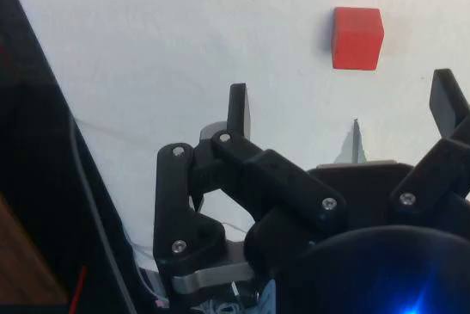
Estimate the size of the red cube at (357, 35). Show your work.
Physical span ≈ 6.6 cm
Edge pixels: (356, 68), (359, 7)
Span in pixels = √((359 - 356)² + (68 - 7)²) = 61 px
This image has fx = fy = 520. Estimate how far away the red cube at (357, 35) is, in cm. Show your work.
Distance = focal length × physical span / span in pixels = 520 × 6.6 / 61 = 56.3 cm
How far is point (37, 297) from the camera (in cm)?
113.9
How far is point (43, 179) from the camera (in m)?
1.416
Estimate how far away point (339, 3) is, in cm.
58.1
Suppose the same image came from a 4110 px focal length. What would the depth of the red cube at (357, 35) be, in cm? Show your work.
Distance = focal length × physical span / span in pixels = 4110 × 6.6 / 61 = 444.7 cm
